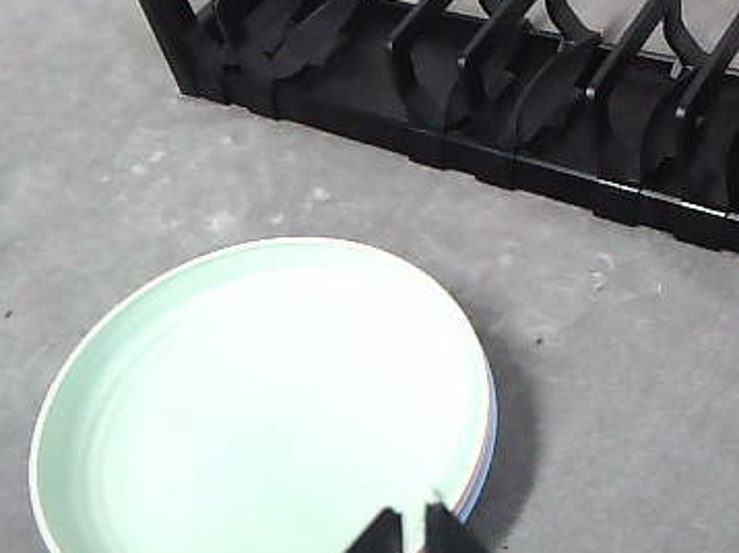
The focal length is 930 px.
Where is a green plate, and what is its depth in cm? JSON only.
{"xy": [290, 388], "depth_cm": 44.7}
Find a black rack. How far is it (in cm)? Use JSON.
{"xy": [684, 143], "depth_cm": 43.4}
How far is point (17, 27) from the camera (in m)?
0.728
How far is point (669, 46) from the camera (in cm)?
54.8
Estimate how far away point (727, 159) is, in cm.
45.8
